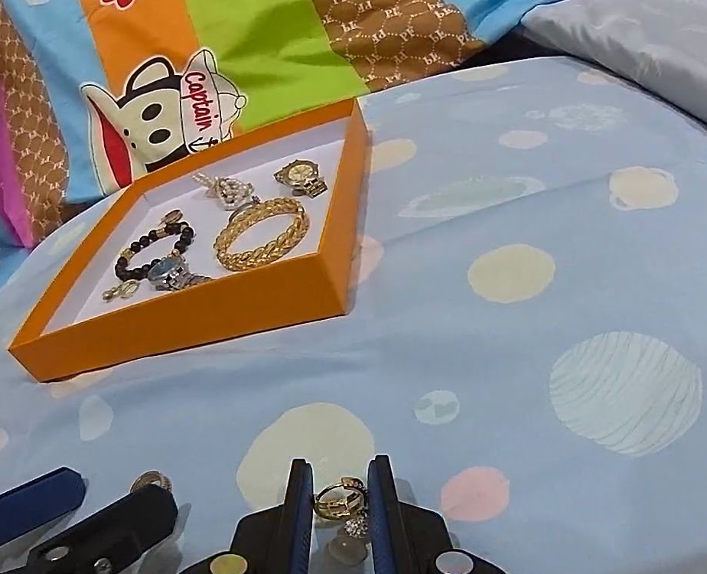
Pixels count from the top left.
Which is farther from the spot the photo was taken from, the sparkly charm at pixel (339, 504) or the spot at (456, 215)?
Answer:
The spot at (456, 215), it's more distant.
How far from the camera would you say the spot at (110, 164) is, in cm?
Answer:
I'd estimate 54.7 cm.
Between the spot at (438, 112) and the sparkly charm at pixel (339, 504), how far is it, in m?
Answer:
0.297 m
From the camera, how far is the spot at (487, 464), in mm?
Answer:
Roughly 123 mm.
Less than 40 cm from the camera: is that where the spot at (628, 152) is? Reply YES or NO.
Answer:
YES
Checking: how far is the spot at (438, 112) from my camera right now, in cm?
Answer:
About 33.8 cm.
